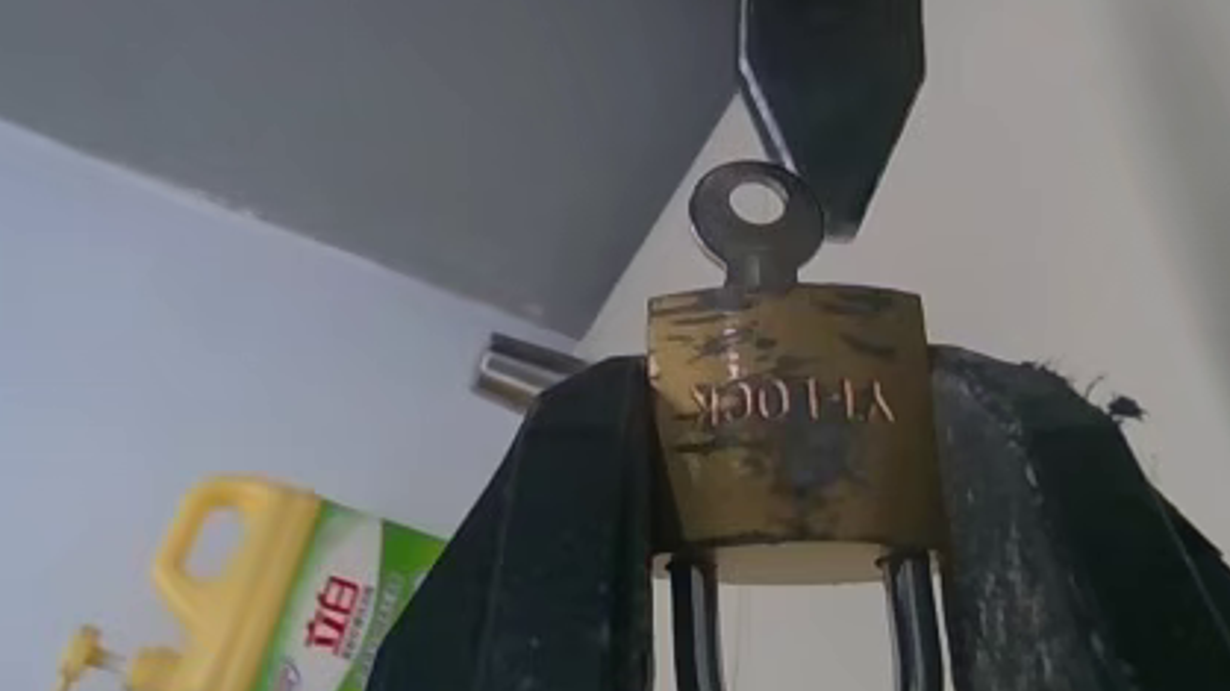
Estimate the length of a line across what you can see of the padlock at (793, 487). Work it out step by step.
Physical size ≈ 2.2 cm
Edge pixels: (672, 493), (937, 480)
Size in pixels = √((937 − 672)² + (493 − 480)²) = 265 px
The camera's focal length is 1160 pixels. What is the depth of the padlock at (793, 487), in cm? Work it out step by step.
Depth = focal length × physical size / size in pixels = 1160 × 2.2 / 265 = 9.6 cm
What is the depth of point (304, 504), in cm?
65.1
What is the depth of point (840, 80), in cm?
13.9
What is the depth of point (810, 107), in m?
0.14
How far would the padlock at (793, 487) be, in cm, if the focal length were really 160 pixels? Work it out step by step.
Depth = focal length × physical size / size in pixels = 160 × 2.2 / 265 = 1.3 cm
